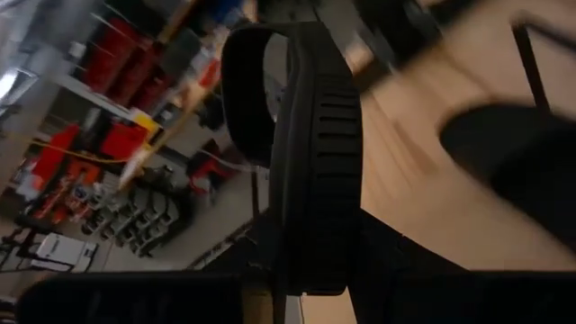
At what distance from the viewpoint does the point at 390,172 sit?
501 mm

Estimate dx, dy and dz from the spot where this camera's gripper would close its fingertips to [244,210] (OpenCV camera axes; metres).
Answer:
(-0.407, 0.376, 2.435)

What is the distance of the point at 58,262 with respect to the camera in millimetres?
3930

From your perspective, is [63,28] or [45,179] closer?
[45,179]

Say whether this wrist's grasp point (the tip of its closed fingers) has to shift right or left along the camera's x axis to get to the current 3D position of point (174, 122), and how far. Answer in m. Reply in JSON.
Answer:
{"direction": "left", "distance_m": 0.881}

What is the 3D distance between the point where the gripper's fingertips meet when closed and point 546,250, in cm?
29.3

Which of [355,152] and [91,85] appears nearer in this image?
[355,152]

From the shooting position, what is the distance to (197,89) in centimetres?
218.3

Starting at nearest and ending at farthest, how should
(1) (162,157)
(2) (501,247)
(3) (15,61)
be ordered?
(2) (501,247)
(1) (162,157)
(3) (15,61)

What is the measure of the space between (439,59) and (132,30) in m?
4.610

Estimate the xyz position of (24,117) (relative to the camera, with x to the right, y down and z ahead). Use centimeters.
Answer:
(-354.0, -63.2, 385.0)

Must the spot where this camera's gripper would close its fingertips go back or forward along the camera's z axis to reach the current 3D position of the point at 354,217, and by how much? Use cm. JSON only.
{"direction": "back", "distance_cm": 2.9}

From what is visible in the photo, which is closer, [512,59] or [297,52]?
[297,52]

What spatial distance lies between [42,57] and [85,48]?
53.7 centimetres

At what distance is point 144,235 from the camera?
3265 millimetres

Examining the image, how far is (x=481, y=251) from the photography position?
1.023 ft

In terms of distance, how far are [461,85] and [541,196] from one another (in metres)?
0.265

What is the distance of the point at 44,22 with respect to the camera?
12.385 feet

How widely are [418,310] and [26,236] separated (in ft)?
16.570

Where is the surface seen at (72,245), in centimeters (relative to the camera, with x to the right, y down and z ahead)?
(-302.3, 111.8, 400.8)

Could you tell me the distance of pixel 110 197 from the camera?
2761 mm

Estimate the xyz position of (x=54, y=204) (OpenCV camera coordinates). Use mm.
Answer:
(-2321, 394, 2841)

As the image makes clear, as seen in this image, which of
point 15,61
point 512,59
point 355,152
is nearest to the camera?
point 355,152

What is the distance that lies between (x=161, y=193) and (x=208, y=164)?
0.742 meters

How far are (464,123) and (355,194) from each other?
33.3cm

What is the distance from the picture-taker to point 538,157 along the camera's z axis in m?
0.278

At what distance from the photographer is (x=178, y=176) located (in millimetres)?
3333
